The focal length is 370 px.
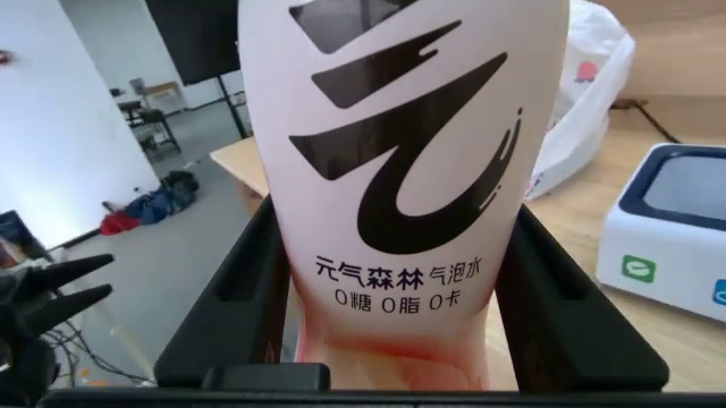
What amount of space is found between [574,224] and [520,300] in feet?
1.020

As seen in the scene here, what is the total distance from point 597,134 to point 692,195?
17.0cm

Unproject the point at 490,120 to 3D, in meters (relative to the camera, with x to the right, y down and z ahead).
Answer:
(0.022, -0.014, 0.064)

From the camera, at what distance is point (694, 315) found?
24.3 centimetres

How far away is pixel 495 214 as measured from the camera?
0.076 m

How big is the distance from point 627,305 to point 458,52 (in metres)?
0.288

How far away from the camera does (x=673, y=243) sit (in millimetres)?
226

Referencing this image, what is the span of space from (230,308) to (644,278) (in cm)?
27.7

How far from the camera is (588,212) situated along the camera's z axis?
361mm

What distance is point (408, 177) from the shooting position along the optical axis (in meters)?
0.066

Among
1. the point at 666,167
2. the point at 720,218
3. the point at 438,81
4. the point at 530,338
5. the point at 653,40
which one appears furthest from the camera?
the point at 653,40

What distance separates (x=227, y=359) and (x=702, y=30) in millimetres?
673

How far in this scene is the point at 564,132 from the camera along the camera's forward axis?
36.7cm

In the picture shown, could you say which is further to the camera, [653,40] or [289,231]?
[653,40]

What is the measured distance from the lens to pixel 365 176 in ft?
0.219

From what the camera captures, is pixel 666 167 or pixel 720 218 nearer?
pixel 720 218

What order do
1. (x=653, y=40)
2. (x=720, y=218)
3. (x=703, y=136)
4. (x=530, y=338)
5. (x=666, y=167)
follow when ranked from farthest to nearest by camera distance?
(x=653, y=40), (x=703, y=136), (x=666, y=167), (x=720, y=218), (x=530, y=338)

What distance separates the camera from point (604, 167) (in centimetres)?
42.2

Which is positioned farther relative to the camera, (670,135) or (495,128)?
(670,135)

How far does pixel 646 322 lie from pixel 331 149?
0.286 metres

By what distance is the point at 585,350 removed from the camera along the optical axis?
0.066 m

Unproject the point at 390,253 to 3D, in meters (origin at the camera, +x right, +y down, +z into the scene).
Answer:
(0.006, 0.010, 0.075)

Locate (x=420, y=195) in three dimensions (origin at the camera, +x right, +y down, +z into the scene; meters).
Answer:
(0.011, -0.002, 0.068)
